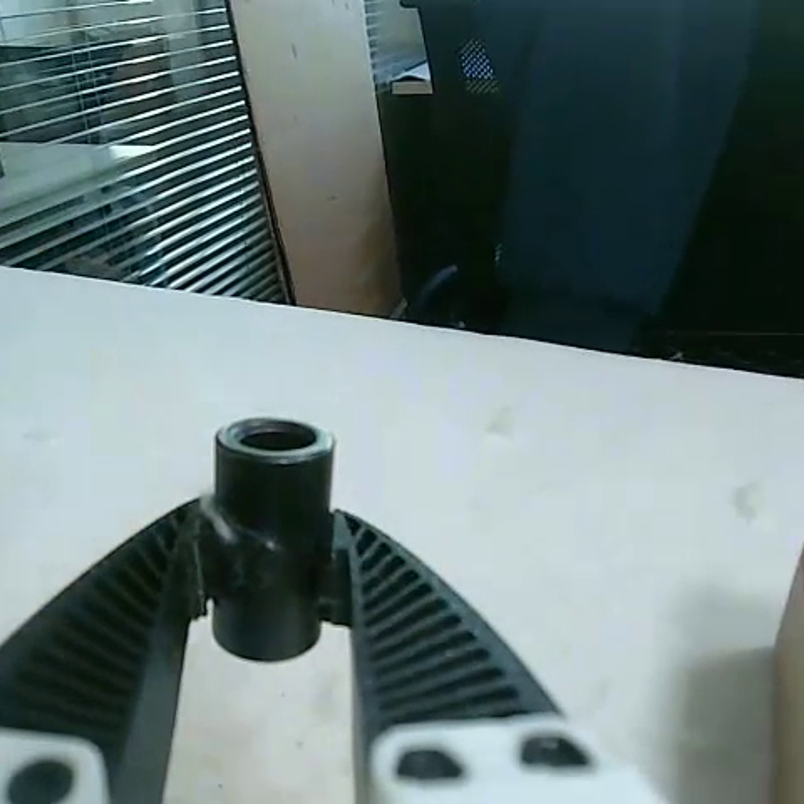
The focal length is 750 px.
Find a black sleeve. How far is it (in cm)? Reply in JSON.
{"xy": [273, 528], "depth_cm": 12.3}
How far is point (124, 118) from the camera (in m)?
0.962
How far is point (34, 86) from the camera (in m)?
0.873
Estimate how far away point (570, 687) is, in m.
0.242
